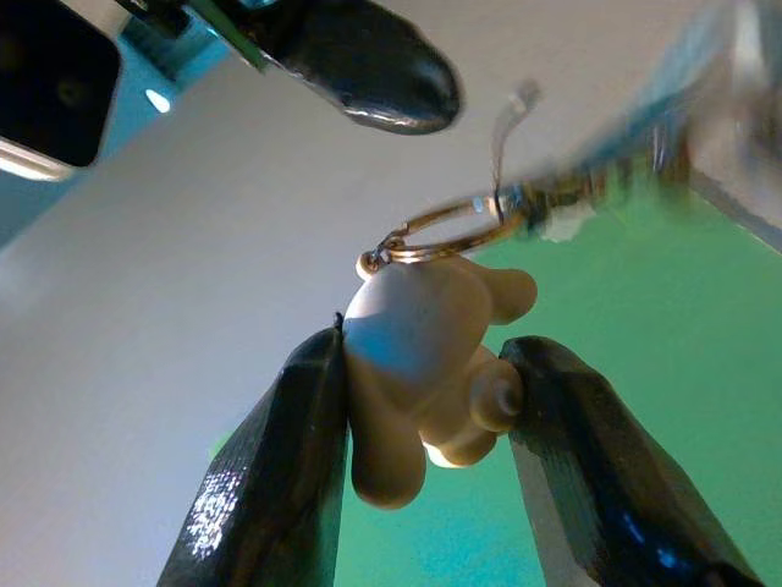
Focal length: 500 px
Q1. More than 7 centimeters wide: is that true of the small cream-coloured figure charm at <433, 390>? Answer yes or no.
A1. No

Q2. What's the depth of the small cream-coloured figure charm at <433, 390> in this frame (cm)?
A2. Somewhere near 8.7 centimeters.

